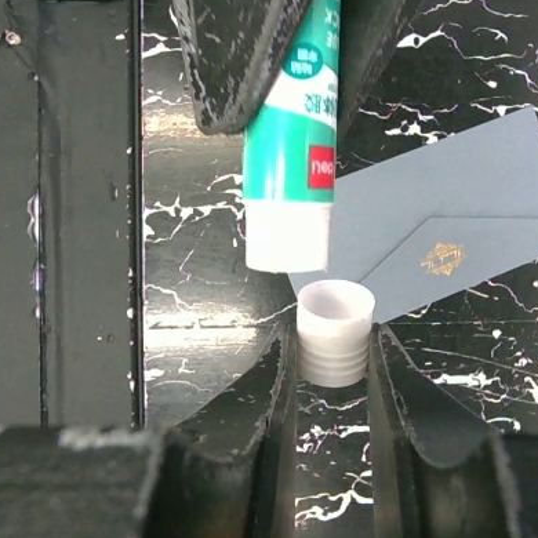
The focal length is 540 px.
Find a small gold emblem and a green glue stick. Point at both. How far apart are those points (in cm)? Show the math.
Small gold emblem: pixel (442, 261), depth ≈ 39.9 cm
Green glue stick: pixel (289, 164), depth ≈ 10.5 cm
Gap across the image ≈ 8.6 cm
Depth gap = 39.9 - 10.5 = 29.4 cm
Straight-line distance = √(gap across the image² + depth gap²) = √(8.6² + 29.4²) = 30.6 cm
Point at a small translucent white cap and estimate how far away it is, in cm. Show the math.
Location: (286, 231)
Edges: (246, 236), (329, 236)
Apparent size = 329 - 246 = 83 px
Physical size ≈ 1.7 cm
Depth = focal length · physical size / apparent size = 540 · 1.7 / 83 = 11.1 cm
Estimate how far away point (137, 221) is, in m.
0.383
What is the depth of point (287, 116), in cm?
10.4
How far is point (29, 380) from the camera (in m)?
0.363
